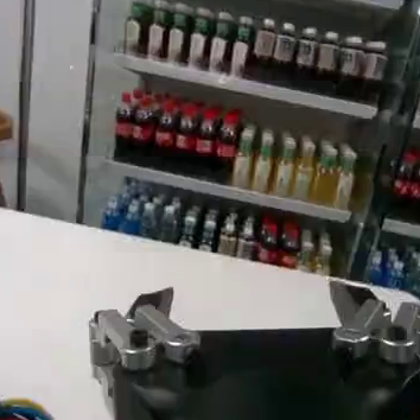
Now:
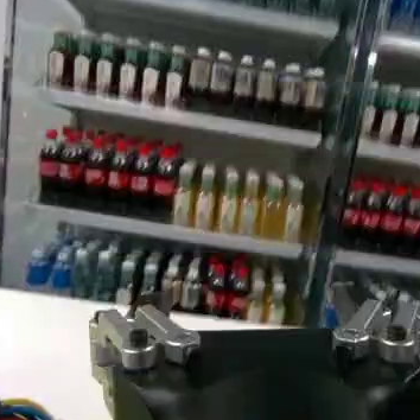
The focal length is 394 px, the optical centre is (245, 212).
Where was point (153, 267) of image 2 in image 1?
[212, 223]
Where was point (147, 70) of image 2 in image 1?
[215, 39]
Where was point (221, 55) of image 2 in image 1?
[285, 26]
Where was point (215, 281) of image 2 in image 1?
[267, 239]
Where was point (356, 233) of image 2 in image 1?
[404, 203]
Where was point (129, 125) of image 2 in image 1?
[197, 91]
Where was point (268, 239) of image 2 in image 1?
[319, 203]
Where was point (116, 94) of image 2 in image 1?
[186, 62]
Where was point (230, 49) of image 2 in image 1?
[294, 20]
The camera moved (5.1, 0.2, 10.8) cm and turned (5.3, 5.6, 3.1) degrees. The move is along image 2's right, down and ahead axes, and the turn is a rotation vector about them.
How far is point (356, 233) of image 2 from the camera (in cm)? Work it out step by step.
Same point in image 1: (404, 203)
Lens distortion: small
Corrected for the turn = (404, 203) rotated by (-5.3, -5.6, -3.1) degrees = (361, 232)
Shift in x = 361 − 356 = 5 px, too small to triangulate
Depth by eye ≈ 131.2 cm
